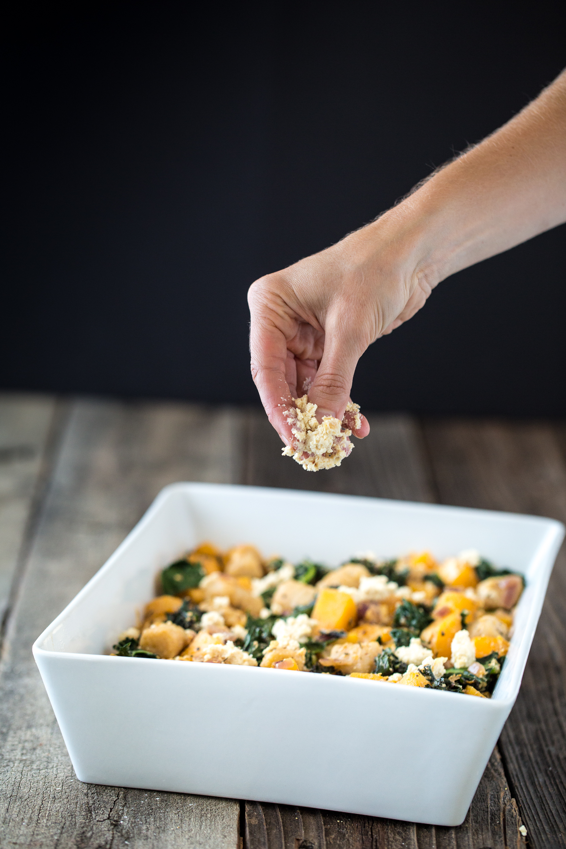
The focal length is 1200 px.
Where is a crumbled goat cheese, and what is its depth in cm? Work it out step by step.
Pixel: (320, 435)
Edges: (283, 449), (360, 425)
Apparent size = sqrt((360 - 283)^2 + (449 - 425)^2) = 81 px
Real size: about 4.3 cm
Depth = focal length * real size / apparent size = 1200 * 4.3 / 81 = 63.7 cm
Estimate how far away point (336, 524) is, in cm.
83.9
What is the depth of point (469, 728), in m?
0.58
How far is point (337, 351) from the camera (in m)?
0.64
